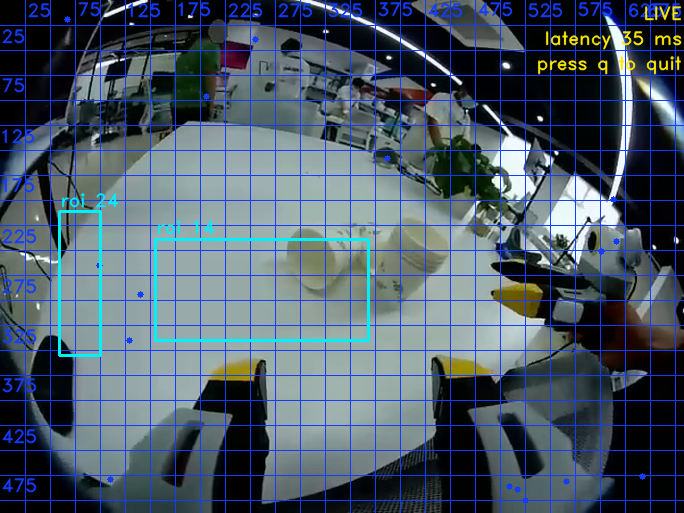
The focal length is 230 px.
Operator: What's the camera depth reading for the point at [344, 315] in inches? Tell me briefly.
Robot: 10.4 inches.
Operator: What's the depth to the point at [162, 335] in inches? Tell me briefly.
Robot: Roughly 6.0 inches from the viewpoint.
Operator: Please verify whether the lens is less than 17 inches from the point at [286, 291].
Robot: yep
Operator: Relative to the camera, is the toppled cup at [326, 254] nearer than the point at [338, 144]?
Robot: yep
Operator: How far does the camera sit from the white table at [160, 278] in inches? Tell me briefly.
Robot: About 7.7 inches from the camera.
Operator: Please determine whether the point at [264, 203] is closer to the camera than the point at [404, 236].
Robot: nope
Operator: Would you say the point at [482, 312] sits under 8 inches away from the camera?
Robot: nope
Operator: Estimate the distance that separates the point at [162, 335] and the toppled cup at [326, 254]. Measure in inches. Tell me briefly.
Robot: About 8.0 inches apart.
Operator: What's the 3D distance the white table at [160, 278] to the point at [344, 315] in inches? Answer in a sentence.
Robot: It's about 9.1 inches.
